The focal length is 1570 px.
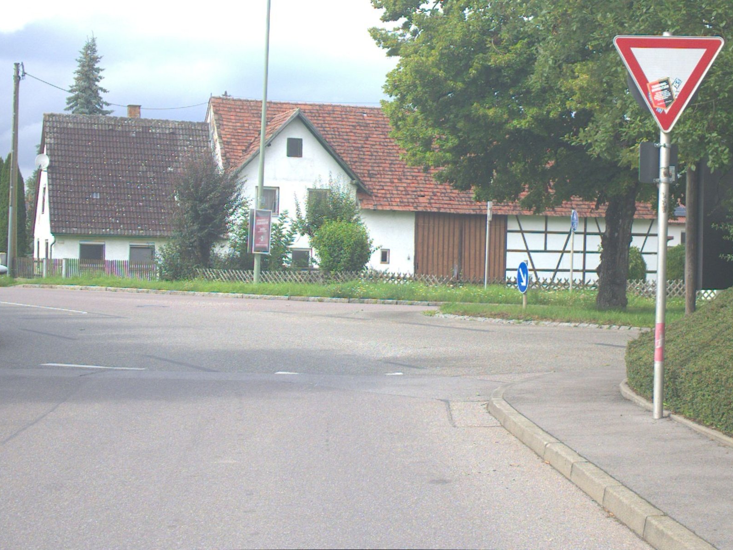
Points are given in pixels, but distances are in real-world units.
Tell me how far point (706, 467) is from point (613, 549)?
87.9 inches

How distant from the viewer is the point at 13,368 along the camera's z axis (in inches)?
730

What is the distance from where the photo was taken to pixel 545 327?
2724 cm

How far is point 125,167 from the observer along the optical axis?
67321 millimetres

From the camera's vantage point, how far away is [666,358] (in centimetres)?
1297

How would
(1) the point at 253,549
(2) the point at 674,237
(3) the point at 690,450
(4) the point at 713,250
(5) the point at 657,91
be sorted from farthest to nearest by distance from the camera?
(2) the point at 674,237 > (4) the point at 713,250 > (5) the point at 657,91 > (3) the point at 690,450 > (1) the point at 253,549

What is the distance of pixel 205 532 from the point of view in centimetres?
828

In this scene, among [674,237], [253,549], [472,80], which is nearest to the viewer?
[253,549]

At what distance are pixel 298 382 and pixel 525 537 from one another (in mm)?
8836

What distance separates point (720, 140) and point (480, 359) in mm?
7147

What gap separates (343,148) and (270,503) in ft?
194

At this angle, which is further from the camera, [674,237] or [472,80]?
[674,237]

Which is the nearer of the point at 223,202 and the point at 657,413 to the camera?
the point at 657,413

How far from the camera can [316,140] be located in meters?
67.7

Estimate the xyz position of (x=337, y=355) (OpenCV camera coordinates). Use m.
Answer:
(-0.38, 1.05, 20.50)

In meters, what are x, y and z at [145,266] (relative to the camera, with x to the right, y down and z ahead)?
(-7.73, -0.29, 54.95)

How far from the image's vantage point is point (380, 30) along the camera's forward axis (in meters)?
30.7

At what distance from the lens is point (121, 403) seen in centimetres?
1472

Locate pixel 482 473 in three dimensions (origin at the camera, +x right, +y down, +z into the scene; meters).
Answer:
(0.77, 1.31, 10.49)

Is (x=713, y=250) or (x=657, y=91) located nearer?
(x=657, y=91)

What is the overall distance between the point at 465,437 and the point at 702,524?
4576 millimetres

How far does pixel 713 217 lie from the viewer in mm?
15222

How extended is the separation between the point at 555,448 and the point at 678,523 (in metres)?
3.17
